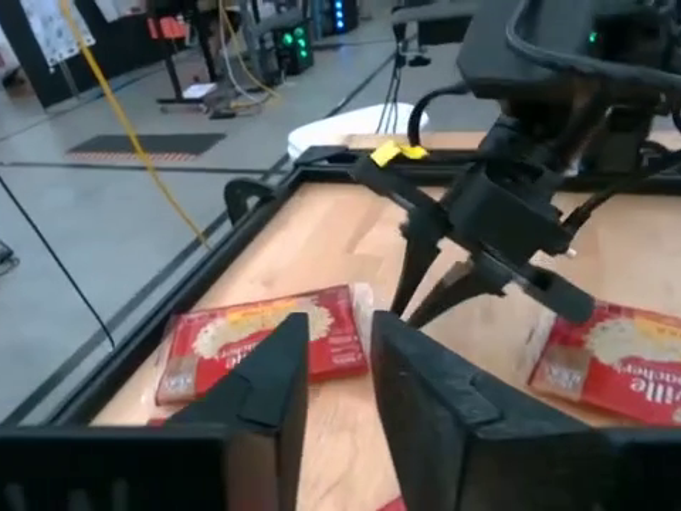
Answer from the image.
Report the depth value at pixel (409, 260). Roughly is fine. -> 0.31 m, roughly.
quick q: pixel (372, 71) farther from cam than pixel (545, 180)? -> Yes.
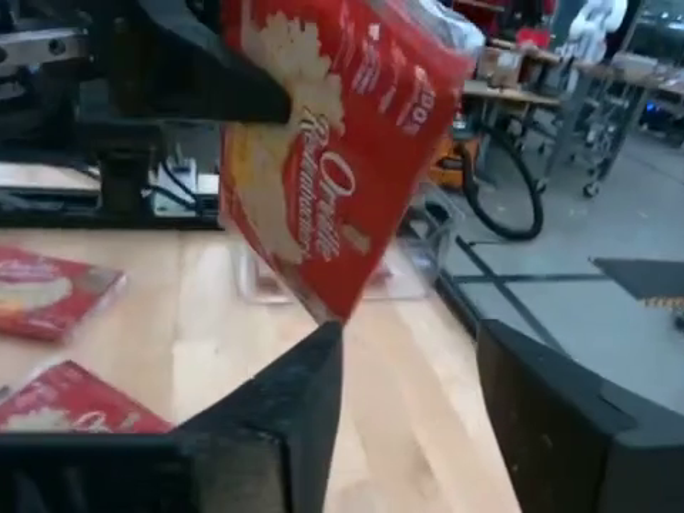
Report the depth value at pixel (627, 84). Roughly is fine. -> 3.41 m, roughly.
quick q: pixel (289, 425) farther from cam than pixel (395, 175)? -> No.
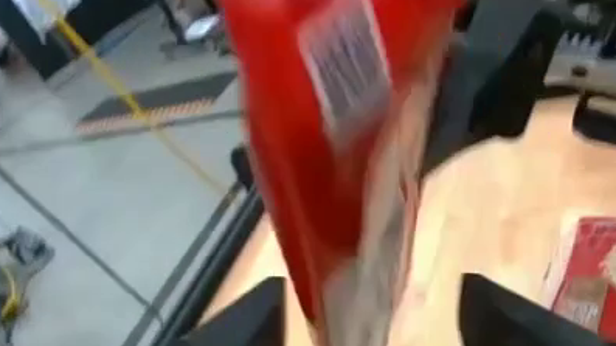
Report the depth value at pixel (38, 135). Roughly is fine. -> 4.20 m, roughly.
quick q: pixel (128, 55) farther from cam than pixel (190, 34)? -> Yes.
